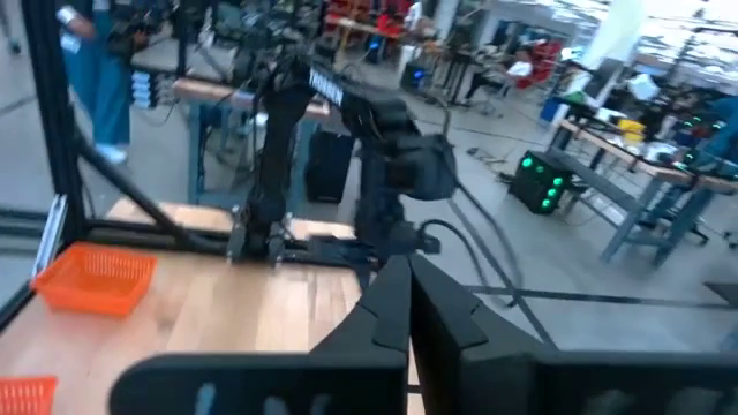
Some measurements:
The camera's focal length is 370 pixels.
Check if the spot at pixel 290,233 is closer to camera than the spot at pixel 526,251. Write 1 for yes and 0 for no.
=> 1
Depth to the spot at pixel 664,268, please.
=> 2.96 m
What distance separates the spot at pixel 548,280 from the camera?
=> 2.42 m
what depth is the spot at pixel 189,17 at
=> 1.88 m
